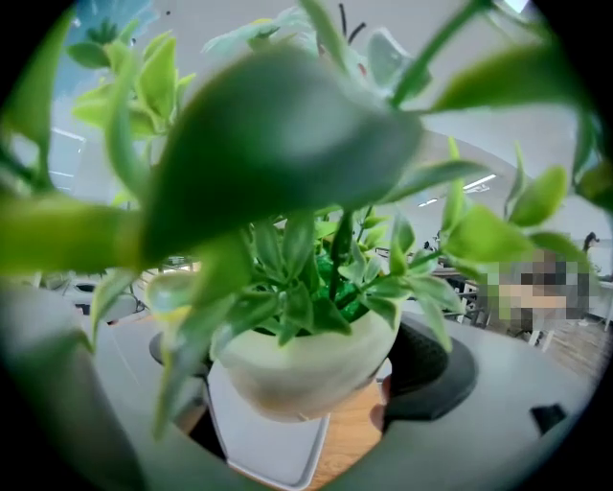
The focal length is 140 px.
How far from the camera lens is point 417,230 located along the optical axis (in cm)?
549.7
